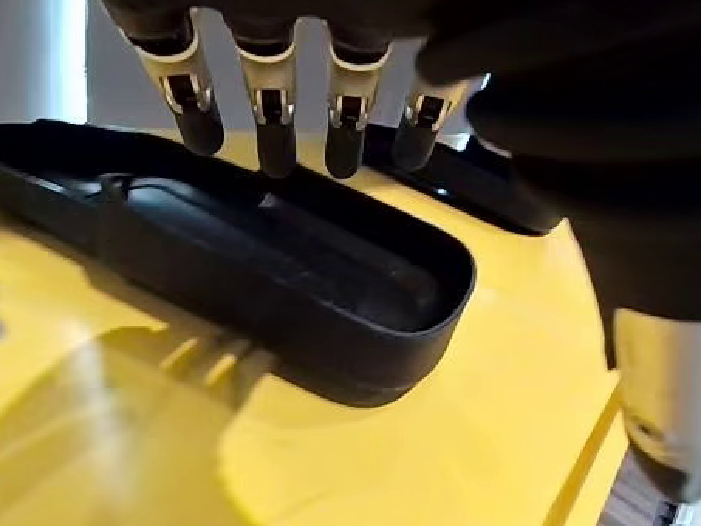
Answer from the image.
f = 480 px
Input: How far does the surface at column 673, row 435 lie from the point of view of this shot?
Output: 9.0 centimetres
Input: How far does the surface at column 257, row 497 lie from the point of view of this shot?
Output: 14.8 centimetres
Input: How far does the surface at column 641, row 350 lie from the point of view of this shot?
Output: 8.6 centimetres
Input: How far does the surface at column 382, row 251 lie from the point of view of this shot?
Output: 33.6 centimetres
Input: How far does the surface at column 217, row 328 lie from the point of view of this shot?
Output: 21.9 centimetres
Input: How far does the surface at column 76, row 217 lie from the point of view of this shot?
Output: 23.1 centimetres
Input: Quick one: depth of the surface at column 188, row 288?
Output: 21.5 centimetres
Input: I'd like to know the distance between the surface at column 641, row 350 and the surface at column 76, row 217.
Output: 23.7 centimetres
